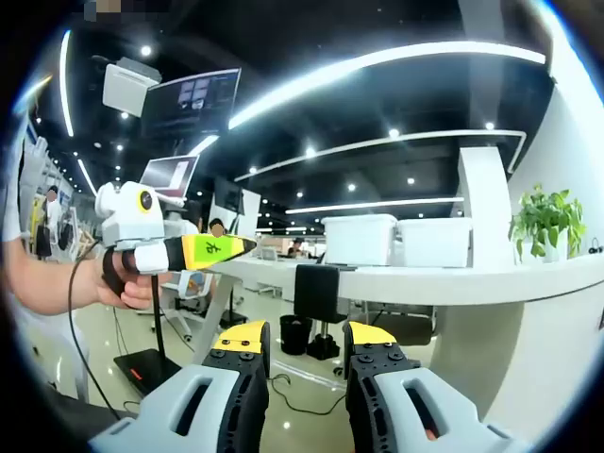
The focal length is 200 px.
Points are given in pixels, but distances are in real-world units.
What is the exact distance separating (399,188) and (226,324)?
4670mm

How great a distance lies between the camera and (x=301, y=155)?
389.9 centimetres

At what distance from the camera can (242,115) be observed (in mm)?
2385

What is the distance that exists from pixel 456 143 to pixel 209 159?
5.29 meters

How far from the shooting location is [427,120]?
2.48 m

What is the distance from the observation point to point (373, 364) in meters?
0.06

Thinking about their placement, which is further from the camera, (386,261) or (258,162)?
(258,162)

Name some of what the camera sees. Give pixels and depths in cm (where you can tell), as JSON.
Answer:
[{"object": "plant", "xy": [545, 218]}, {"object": "desk", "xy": [453, 281], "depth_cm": 12.5}, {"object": "black fixture", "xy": [318, 294], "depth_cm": 18.5}]

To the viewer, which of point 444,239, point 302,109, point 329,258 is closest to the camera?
point 444,239

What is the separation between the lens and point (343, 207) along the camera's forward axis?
5.42 meters

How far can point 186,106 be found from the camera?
0.71 m

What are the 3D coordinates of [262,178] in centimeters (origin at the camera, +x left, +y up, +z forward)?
(123.7, 123.6, 489.5)

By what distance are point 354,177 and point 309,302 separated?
15.071 ft

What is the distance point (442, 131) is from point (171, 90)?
10.860 feet

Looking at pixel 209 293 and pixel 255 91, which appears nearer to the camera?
pixel 209 293

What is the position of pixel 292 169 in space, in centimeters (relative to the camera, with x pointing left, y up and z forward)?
(44.1, 132.7, 443.7)

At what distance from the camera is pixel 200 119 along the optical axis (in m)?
0.74

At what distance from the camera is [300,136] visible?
133.63 inches
